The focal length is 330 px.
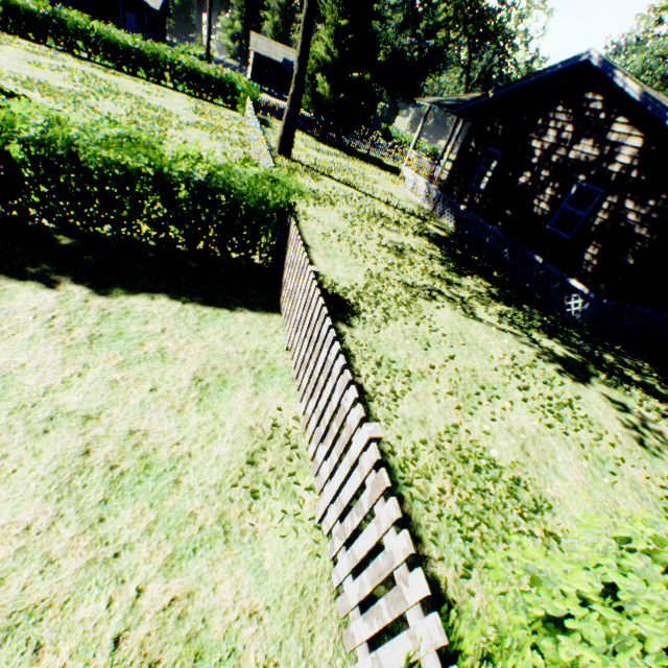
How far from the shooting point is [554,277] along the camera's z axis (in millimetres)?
11172

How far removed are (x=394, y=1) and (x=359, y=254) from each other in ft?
262

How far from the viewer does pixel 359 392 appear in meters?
4.86

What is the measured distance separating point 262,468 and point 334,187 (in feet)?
44.8

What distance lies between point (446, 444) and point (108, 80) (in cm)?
2432

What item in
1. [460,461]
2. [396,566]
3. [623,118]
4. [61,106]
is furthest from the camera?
[61,106]

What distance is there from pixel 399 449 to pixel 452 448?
2.80ft

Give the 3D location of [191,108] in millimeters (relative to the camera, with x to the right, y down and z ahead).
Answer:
(-8271, -13119, 19391)

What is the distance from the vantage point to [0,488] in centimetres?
265

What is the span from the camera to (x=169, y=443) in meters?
3.38

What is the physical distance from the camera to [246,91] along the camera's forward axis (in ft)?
73.4

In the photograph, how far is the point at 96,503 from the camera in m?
2.78

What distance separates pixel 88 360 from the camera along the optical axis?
12.6 ft

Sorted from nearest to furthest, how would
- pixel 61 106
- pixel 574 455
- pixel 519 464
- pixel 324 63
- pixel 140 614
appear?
1. pixel 140 614
2. pixel 519 464
3. pixel 574 455
4. pixel 61 106
5. pixel 324 63

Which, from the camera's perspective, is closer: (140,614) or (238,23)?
(140,614)

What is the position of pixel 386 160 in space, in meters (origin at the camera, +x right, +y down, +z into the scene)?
(4.94, -16.29, 31.31)

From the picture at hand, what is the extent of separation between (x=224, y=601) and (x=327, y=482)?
1161 mm

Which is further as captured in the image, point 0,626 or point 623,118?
point 623,118

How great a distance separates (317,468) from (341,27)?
99.6 feet

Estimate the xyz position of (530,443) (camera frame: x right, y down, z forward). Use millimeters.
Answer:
(3060, 1697, 5195)

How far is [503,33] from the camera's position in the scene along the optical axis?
135 feet

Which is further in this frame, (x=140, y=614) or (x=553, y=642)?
(x=140, y=614)

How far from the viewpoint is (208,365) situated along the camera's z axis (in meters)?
4.35
